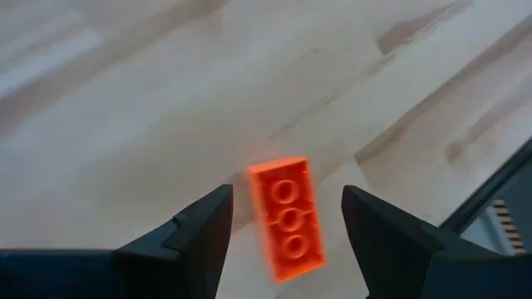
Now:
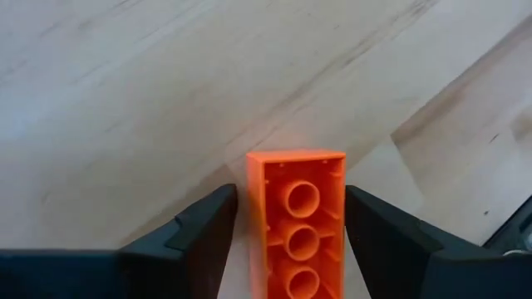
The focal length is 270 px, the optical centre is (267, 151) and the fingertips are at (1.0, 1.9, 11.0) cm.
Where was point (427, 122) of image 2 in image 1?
[382, 147]
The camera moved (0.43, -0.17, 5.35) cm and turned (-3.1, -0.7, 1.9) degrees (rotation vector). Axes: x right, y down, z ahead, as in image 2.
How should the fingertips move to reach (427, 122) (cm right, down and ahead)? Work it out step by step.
Match in image 1: (382, 147)
Lens distortion: small
With the camera's turn undone = (382, 147) rotated by (3.1, 0.7, -1.9) degrees = (386, 128)
Parallax in x = 386 − 427 = -41 px
Pixels from centre = 386 − 267 = 119 px
Depth = (focal length × move right − pixels from centre × move ahead) ÷ parallax = (270 × 0.43 − 119 × 5.35) ÷ (-41) = (116.1 − 636.65) ÷ (-41) = -520.55 ÷ (-41) = 12.7 cm
Right of the camera = (x − centre x) × depth ÷ focal length = (427 − 267) × 12.7 ÷ 270 = 7.5 cm
Down from the camera = (y − centre y) × depth ÷ focal length = (122 − 151) × 12.7 ÷ 270 = -1.4 cm
Offset = (right, down, depth) − fingertips = (7.5, -1.4, 12.7) − (1.0, 1.9, 11.0) = (6.5, -3.3, 1.7) cm
Is that point where the fingertips would close? no
